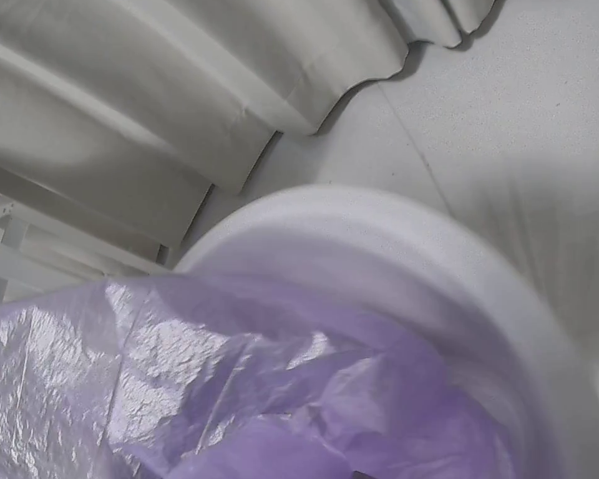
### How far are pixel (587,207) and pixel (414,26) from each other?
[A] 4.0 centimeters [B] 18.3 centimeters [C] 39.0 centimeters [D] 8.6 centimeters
C

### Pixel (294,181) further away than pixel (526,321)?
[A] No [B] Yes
B

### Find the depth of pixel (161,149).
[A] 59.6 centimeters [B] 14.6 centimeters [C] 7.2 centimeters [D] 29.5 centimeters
A

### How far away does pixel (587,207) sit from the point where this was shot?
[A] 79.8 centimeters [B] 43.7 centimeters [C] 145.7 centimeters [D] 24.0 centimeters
D

